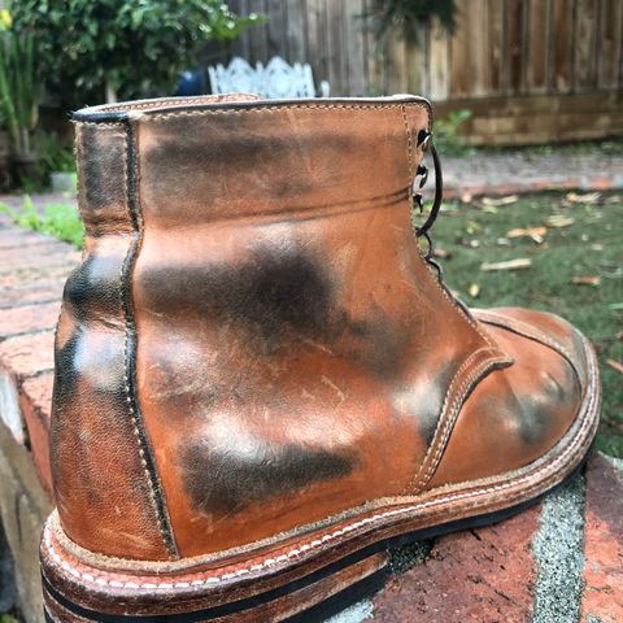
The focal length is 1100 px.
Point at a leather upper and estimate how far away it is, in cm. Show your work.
Position in the image: (274, 330)
Edge pixels: (68, 287), (578, 396)
Size in the image = √((578 - 68)² + (396 - 287)²) = 522 px
Actual size ≈ 21.0 cm
Distance = focal length · actual size / size in the image = 1100 · 21.0 / 522 = 44.3 cm
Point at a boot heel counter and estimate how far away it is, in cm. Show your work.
Position in the image: (101, 373)
Edge pixels: (97, 127), (109, 552)
Size in the image = √((109 - 97)² + (552 - 127)²) = 425 px
Actual size ≈ 16.6 cm
Distance = focal length · actual size / size in the image = 1100 · 16.6 / 425 = 43.0 cm
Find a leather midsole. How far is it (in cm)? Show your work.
Position in the image: (326, 537)
Edge pixels: (61, 588), (583, 456)
Size in the image = √((583 - 61)² + (588 - 456)²) = 538 px
Actual size ≈ 22.2 cm
Distance = focal length · actual size / size in the image = 1100 · 22.2 / 538 = 45.4 cm
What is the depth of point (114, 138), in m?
0.421
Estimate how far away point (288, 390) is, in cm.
45.3
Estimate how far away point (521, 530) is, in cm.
50.5
